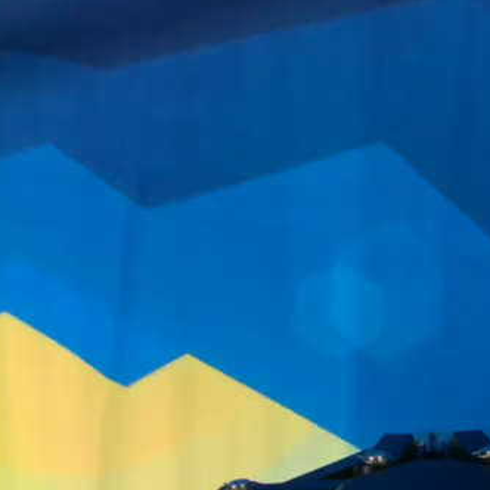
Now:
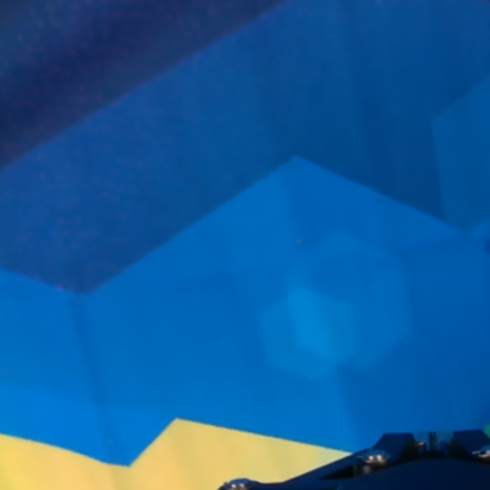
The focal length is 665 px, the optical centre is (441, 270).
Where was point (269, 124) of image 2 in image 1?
[330, 109]
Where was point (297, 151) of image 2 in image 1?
[353, 139]
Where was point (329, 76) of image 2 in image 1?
[395, 71]
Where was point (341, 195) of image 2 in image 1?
[388, 188]
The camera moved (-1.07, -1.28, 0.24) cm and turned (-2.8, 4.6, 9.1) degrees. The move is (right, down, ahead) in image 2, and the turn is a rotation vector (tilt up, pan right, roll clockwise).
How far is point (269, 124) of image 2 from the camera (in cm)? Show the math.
In image 1: (330, 109)
Lens distortion: small
With the camera's turn undone = (330, 109) rotated by (2.8, -4.6, -9.1) degrees = (245, 96)
Disparity in y = 96 − 124 = -28 px
Pixels from centre = 96 − 270 = -174 px
Depth = (focal length × move down − pixels from centre × move ahead) ÷ disparity = (665 × (-1.28) − (-174) × 0.24) ÷ (-28) = (-851.2 − (-41.76)) ÷ (-28) = -809.44 ÷ (-28) = 28.9 cm
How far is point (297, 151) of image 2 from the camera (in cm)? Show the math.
In image 1: (353, 139)
Lens distortion: small
With the camera's turn undone = (353, 139) rotated by (2.8, -4.6, -9.1) degrees = (274, 123)
Disparity in y = 123 − 151 = -28 px
Pixels from centre = 123 − 270 = -147 px
Depth = (focal length × move down − pixels from centre × move ahead) ÷ disparity = (665 × (-1.28) − (-147) × 0.24) ÷ (-28) = (-851.2 − (-35.28)) ÷ (-28) = -815.92 ÷ (-28) = 29.1 cm
